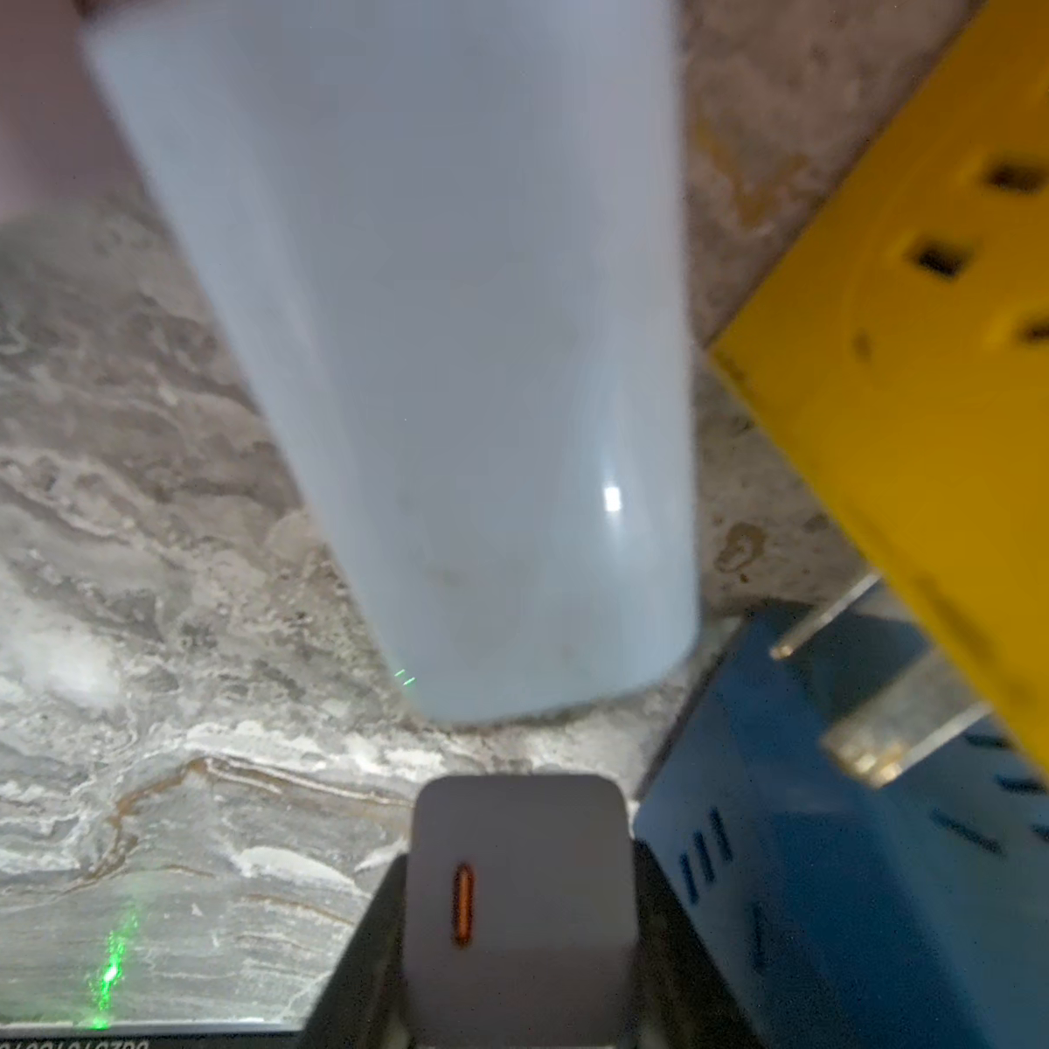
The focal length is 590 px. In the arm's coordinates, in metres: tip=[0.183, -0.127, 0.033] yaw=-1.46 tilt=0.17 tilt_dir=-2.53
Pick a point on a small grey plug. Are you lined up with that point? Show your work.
Small grey plug: at (516, 873)
Where the gripper would land: (509, 739)
Gap right in the picture ≈ -0.001 m
Gap up in the picture ≈ 0.025 m, ignoring height (the point only appears below the landing spot because of the viewpoint)
Picture right, in the arm's axes = (cos(yaw), sin(yaw)) = (cos(-1.46), sin(-1.46)) = (0.111, -0.994)
Picture up, in the arm's axes = (-sin(yaw), cos(yaw)) = (0.994, 0.111)
Move = gap right × picture right + gap up × picture up = -0.001 × (0.111, -0.994) + 0.025 × (0.994, 0.111) = (0.025, 0.004) m
Goal = tip + move = (0.183, -0.127) + (0.025, 0.004) = (0.208, -0.123) m
Length of the move = √(0.025² + 0.004²) = 0.025 m
Lined up (within 0.02 m)? 0.025 ≥ 0.02, so no
